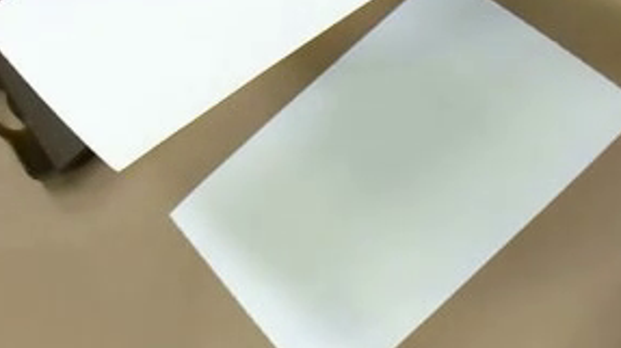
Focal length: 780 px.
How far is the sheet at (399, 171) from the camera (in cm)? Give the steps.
Real size ≈ 29.4 cm
Edge pixels: (248, 312), (545, 37)
Size in the image = √((545 − 248)² + (312 − 37)²) = 405 px
Distance = focal length × real size / size in the image = 780 × 29.4 / 405 = 56.6 cm
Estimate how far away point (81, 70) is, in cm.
35.9
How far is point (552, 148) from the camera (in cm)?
51.9
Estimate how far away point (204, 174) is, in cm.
59.1
